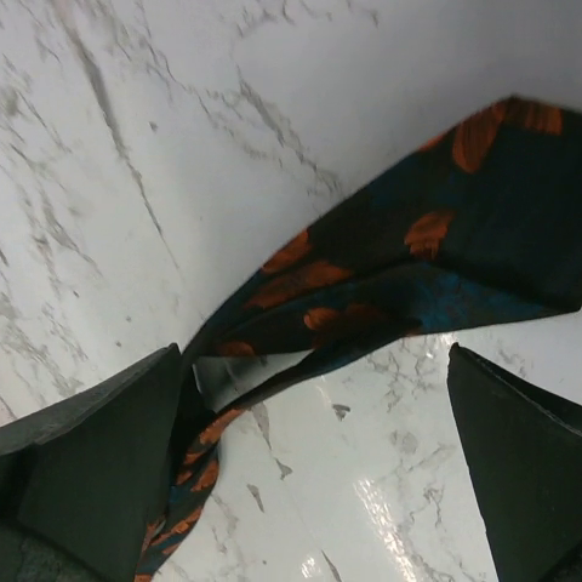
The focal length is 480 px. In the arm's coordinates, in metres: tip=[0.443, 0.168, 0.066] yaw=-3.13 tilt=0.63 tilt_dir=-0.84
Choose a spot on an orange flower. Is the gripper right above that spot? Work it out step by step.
Orange flower: pixel (424, 237)
Going straight down, the gripper lands at: (365, 302)
Offset right in the image ≈ 0.021 m
Offset up in the image ≈ 0.029 m
Image right, in the arm's axes = (cos(yaw), sin(yaw)) = (cos(-3.13), sin(-3.13)) = (-1.000, -0.012)
Image up, in the arm's axes = (-sin(yaw), cos(yaw)) = (0.012, -1.000)
Move = offset right * image right + offset up * image up = 0.021 * (-1.000, -0.012) + 0.029 * (0.012, -1.000) = (-0.021, -0.029) m
Target = tip + move = (0.443, 0.168) + (-0.021, -0.029) = (0.422, 0.139) m
Distance to move = sqrt((-0.021)^2 + (-0.029)^2) = 0.036 m
Lined up (within 0.02 m)? 0.036 >= 0.02, so no
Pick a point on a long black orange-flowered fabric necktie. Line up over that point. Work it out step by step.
Long black orange-flowered fabric necktie: pixel (503, 221)
Going straight down, the gripper lands at: (365, 302)
Offset right in the image ≈ 0.046 m
Offset up in the image ≈ 0.037 m
Image right, in the arm's axes = (cos(yaw), sin(yaw)) = (cos(-3.13), sin(-3.13)) = (-1.000, -0.012)
Image up, in the arm's axes = (-sin(yaw), cos(yaw)) = (0.012, -1.000)
Move = offset right * image right + offset up * image up = 0.046 * (-1.000, -0.012) + 0.037 * (0.012, -1.000) = (-0.046, -0.038) m
Target = tip + move = (0.443, 0.168) + (-0.046, -0.038) = (0.397, 0.130) m
Distance to move = sqrt((-0.046)^2 + (-0.038)^2) = 0.060 m
Lined up already (within 0.02 m)? 0.060 >= 0.02, so no
